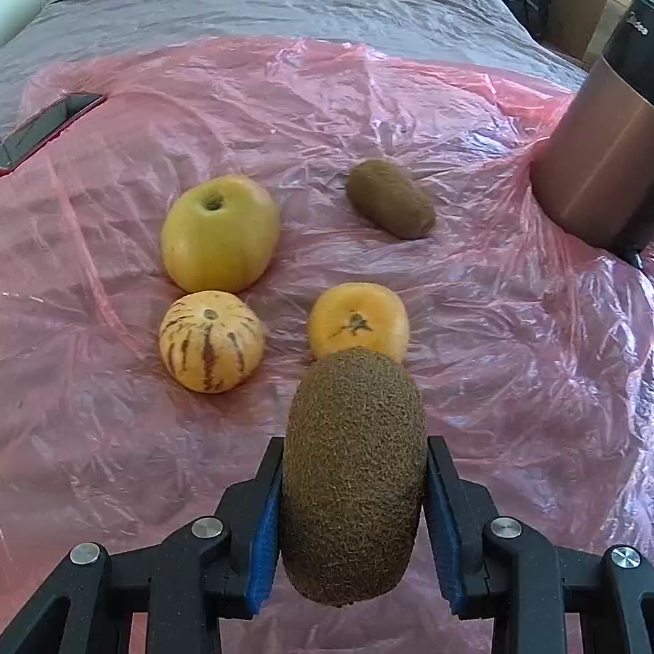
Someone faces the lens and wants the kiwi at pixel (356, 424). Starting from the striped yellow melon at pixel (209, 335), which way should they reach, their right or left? left
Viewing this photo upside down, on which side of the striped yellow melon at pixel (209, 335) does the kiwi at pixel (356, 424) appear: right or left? left
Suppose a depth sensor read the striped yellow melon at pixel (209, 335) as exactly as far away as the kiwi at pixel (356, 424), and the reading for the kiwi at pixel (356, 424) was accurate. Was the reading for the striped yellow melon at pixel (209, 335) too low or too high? too low
